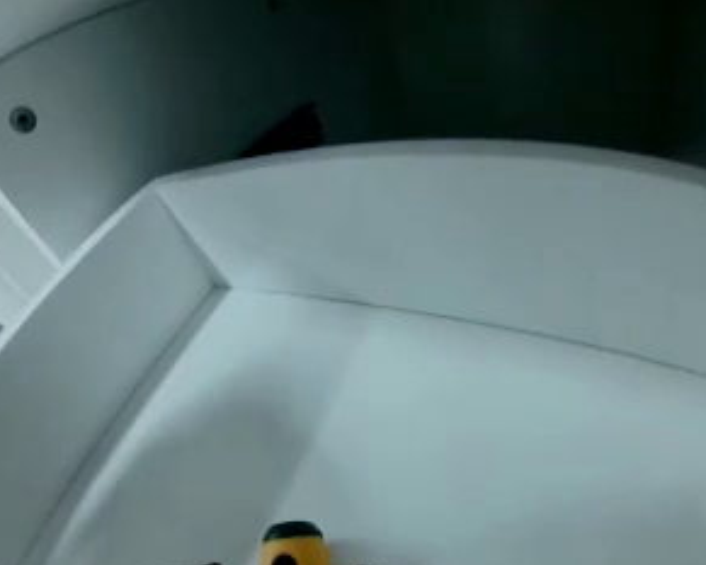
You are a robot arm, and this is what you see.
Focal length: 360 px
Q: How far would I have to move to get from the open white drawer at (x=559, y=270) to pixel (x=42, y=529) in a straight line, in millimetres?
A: 283 millimetres
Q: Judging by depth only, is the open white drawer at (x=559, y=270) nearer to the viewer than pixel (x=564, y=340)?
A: yes
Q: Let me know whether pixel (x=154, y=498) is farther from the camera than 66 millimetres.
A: yes
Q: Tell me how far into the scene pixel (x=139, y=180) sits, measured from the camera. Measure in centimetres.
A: 22.3 centimetres
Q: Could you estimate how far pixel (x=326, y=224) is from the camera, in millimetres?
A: 176 millimetres
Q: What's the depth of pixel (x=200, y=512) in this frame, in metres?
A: 0.129 metres
